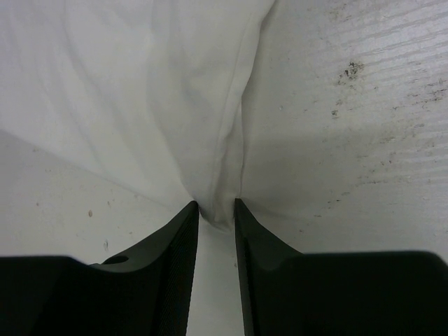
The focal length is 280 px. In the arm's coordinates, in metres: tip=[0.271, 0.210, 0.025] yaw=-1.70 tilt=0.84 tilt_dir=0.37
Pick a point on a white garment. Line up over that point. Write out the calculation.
White garment: pixel (140, 91)
Spot straight below the gripper: (216, 205)
Offset right in the picture ~ -0.050 m
Offset up in the picture ~ 0.064 m
Picture right, in the arm's axes = (cos(yaw), sin(yaw)) = (cos(-1.70), sin(-1.70)) = (-0.129, -0.992)
Picture up, in the arm's axes = (-sin(yaw), cos(yaw)) = (0.992, -0.129)
Move = offset right * picture right + offset up * picture up = -0.050 * (-0.129, -0.992) + 0.064 * (0.992, -0.129) = (0.070, 0.041) m
Goal = tip + move = (0.271, 0.210) + (0.070, 0.041) = (0.341, 0.251) m
Length of the move = sqrt(0.070**2 + 0.041**2) = 0.081 m
Lined up before moving (within 0.02 m)? 0.081 >= 0.02, so no
